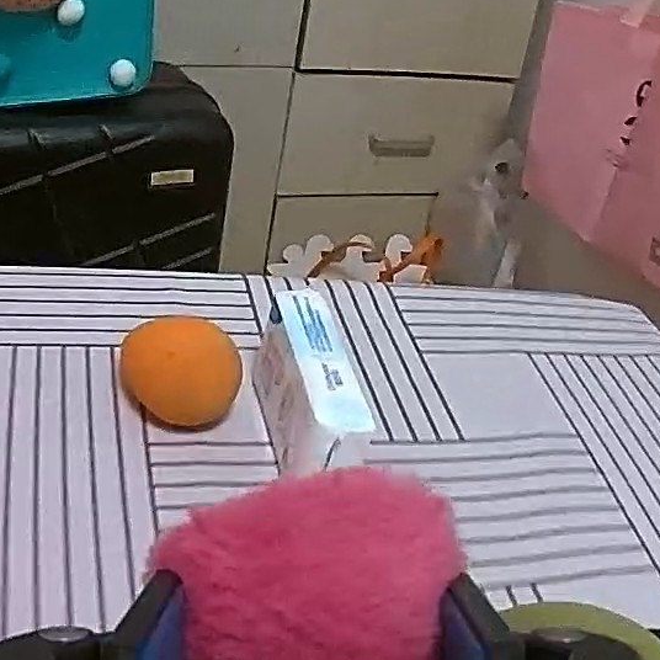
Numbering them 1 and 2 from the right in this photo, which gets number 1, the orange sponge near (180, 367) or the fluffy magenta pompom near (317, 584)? the fluffy magenta pompom
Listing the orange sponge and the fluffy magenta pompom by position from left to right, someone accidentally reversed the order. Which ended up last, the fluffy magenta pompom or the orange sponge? the orange sponge
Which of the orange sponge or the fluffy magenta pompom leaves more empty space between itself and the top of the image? the fluffy magenta pompom
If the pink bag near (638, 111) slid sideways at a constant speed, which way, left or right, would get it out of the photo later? left
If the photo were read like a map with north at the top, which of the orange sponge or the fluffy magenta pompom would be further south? the fluffy magenta pompom
